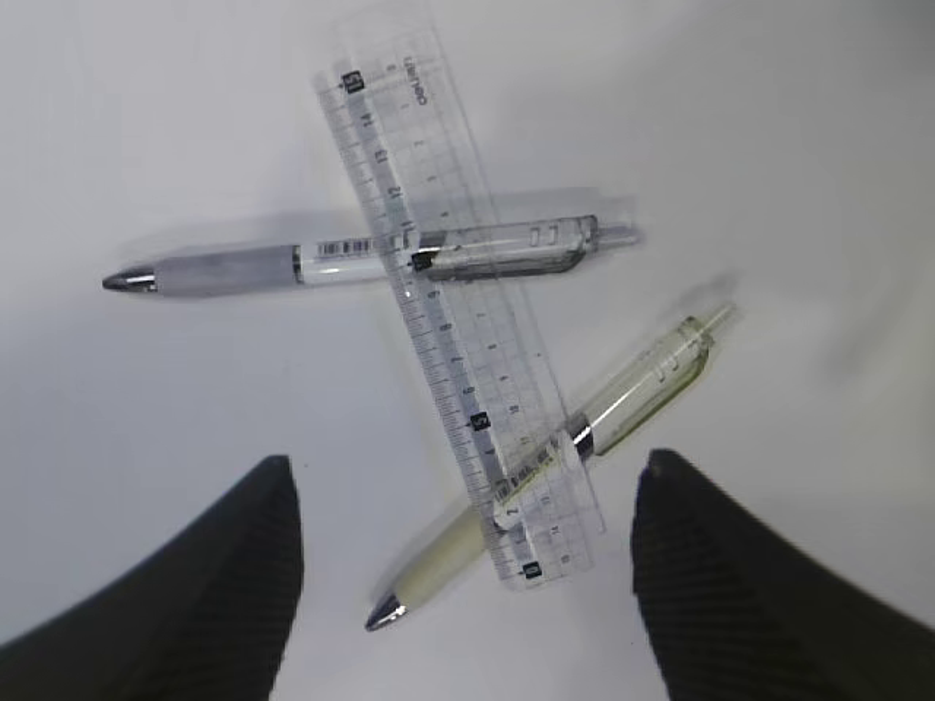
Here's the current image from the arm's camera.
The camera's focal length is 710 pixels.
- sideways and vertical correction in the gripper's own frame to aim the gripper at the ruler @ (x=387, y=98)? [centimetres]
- 1.9 cm to the left and 4.7 cm up.
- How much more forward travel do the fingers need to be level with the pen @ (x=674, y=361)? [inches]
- 3.3 in.
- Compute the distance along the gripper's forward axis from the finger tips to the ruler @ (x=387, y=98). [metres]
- 0.108 m.
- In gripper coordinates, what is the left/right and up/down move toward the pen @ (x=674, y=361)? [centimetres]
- 6.3 cm to the right and 2.3 cm down.
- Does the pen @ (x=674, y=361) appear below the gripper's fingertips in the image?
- No.
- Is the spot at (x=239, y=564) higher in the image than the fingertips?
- No.
